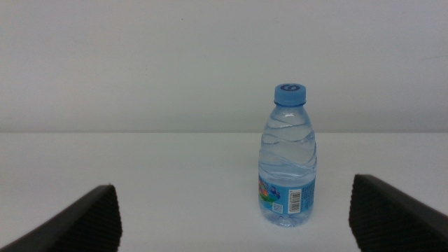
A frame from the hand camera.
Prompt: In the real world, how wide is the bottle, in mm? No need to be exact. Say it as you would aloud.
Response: Sixty-two millimetres

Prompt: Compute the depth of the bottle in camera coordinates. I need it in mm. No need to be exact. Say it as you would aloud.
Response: Three hundred thirty-nine millimetres

